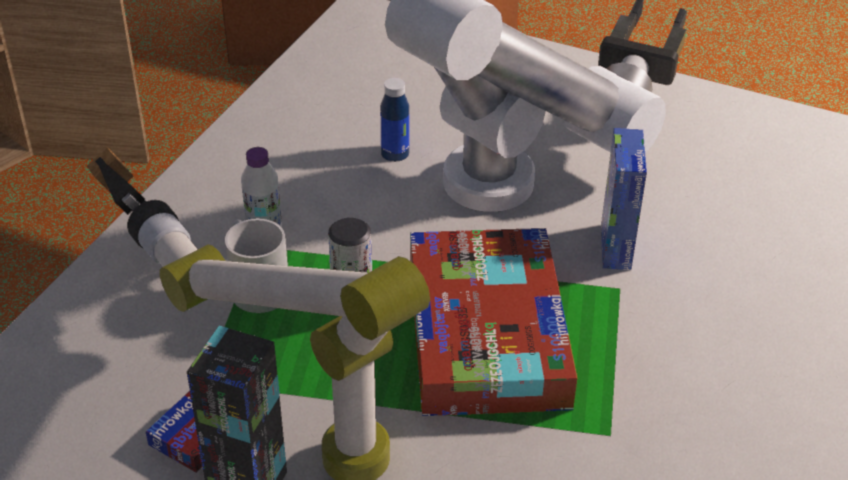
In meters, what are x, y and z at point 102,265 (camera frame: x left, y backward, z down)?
(0.435, -1.708, 0.034)

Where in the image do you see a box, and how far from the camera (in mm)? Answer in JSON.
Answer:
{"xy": [623, 198], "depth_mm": 1629}

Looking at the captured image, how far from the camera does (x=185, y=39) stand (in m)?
3.26

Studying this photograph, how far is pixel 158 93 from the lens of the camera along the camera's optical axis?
3080mm

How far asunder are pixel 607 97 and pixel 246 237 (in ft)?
1.73

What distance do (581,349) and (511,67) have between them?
0.37 metres

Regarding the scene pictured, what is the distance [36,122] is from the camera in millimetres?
2826

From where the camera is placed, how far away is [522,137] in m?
1.75

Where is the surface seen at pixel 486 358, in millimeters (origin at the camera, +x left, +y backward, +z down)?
(-75, -1506, 141)

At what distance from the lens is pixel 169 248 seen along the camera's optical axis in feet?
5.03

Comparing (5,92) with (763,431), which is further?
(5,92)

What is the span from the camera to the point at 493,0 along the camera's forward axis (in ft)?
9.29

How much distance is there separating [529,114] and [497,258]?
0.22 meters

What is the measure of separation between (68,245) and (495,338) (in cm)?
140.6

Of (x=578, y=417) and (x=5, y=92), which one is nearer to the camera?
(x=578, y=417)

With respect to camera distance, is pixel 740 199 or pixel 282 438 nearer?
pixel 282 438

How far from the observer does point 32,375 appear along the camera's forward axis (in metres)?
1.56

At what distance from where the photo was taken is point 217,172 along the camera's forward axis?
1862 millimetres
